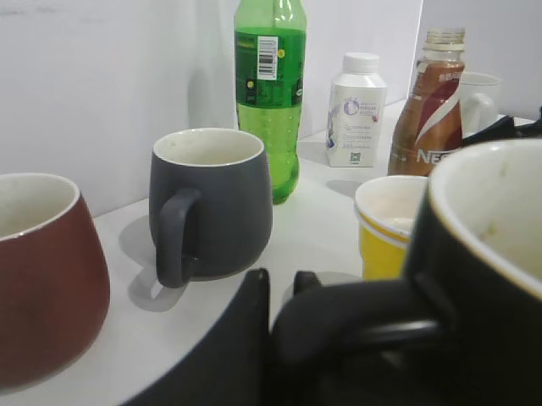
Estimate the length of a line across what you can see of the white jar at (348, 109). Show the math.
Actual size ≈ 5.7 cm
Edge pixels: (330, 107), (382, 113)
Size in the image = √((382 - 330)² + (113 - 107)²) = 52 px
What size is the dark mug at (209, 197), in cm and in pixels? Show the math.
Actual size ≈ 11.4 cm
Edge pixels: (204, 128), (215, 276)
Size in the image = √((215 - 204)² + (276 - 128)²) = 148 px
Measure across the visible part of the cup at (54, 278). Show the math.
Actual size ≈ 10.2 cm
Edge pixels: (54, 176), (54, 370)
Size in the image = 370 - 176 = 194 px
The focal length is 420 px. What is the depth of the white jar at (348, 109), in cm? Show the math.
Distance from the camera = focal length × actual size / size in the image = 420 × 5.7 / 52 = 46.0 cm
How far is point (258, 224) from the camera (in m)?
0.29
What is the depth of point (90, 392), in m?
0.21
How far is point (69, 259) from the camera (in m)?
0.20
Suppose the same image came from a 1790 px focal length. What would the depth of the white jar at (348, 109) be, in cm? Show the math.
Distance from the camera = focal length × actual size / size in the image = 1790 × 5.7 / 52 = 196.2 cm
